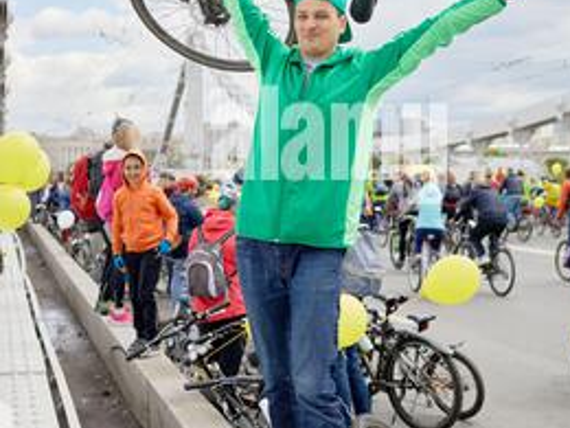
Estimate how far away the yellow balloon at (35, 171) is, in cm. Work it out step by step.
Edges: (40, 149), (31, 193)
Physical span ~ 35.0 cm
Span in the image = sqrt((40 - 31)**2 + (193 - 149)**2) = 45 px
Focal length ~ 940 px
Distance from the camera = focal length * physical span / span in the image = 940 * 35.0 / 45 = 731.1 cm
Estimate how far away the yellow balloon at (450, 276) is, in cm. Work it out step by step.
Edges: (422, 282), (482, 281)
Physical span ~ 35.0 cm
Span in the image = sqrt((482 - 422)**2 + (282 - 281)**2) = 60 px
Distance from the camera = focal length * physical span / span in the image = 940 * 35.0 / 60 = 548.3 cm
